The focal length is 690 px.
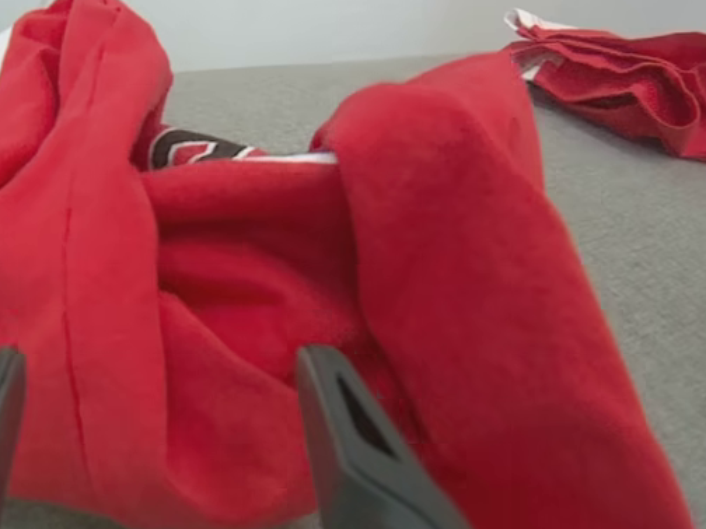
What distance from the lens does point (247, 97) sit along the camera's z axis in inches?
16.76

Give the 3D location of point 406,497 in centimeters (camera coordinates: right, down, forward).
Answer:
(0.5, 2.5, 7.5)

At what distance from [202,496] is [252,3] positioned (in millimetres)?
540

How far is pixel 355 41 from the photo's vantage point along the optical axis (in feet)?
2.279

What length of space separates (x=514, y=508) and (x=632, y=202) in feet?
0.955

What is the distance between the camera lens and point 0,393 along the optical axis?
0.082 m

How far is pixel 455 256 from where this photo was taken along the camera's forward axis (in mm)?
142

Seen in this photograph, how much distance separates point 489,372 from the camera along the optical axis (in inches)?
5.63

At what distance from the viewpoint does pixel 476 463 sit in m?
0.150

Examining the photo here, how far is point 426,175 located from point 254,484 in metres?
0.068

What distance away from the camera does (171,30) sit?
1.796 ft

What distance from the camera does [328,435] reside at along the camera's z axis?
0.085 metres

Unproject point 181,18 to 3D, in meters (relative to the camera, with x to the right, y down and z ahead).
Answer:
(-0.136, -0.201, 0.550)

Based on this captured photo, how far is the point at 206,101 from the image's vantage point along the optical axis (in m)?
0.401

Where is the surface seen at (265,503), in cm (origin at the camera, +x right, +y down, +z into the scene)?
(-1.6, 4.6, 13.0)
